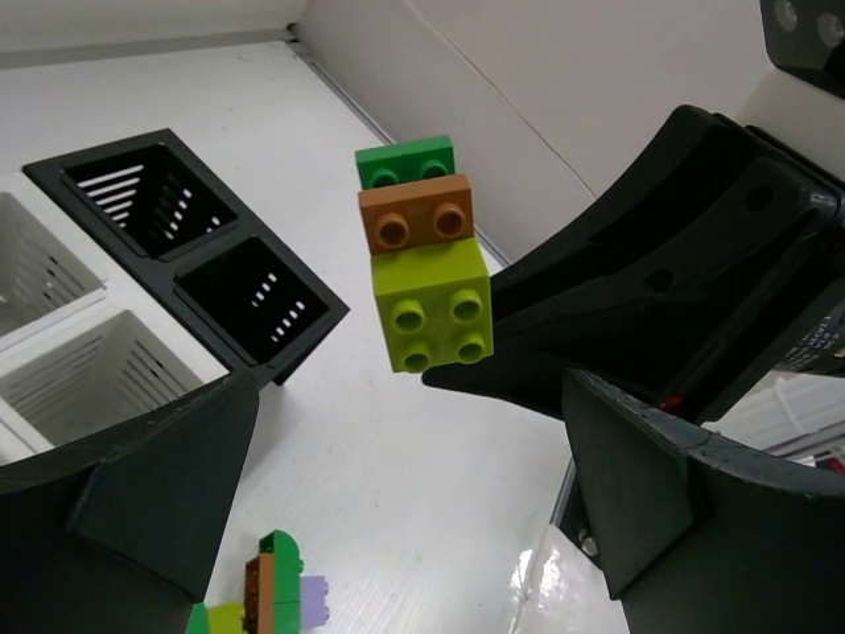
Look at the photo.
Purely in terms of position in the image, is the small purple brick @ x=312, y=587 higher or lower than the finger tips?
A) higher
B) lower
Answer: B
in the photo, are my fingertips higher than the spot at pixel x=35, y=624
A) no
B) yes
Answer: B
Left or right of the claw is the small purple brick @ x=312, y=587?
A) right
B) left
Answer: B
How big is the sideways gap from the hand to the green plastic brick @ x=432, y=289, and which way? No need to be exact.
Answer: right by 8 millimeters
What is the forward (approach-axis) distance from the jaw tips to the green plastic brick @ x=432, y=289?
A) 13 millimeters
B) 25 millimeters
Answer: A
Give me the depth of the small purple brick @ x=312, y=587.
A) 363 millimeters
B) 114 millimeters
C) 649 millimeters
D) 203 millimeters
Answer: A
